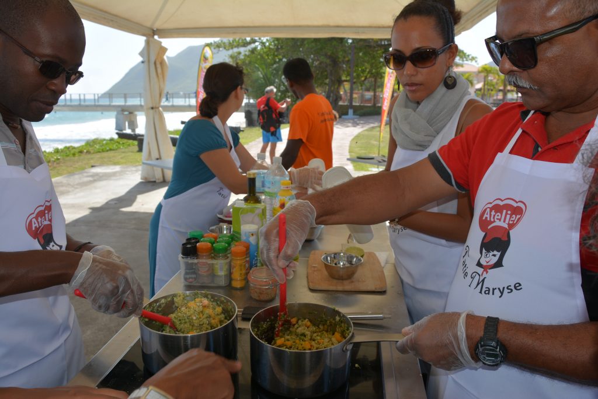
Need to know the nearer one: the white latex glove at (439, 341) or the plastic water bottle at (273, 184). The white latex glove
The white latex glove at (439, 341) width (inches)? 3.5in
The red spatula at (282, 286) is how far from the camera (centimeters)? 102.4cm
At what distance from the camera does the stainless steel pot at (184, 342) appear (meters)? 0.927m
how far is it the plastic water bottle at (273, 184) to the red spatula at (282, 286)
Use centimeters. 63.3cm
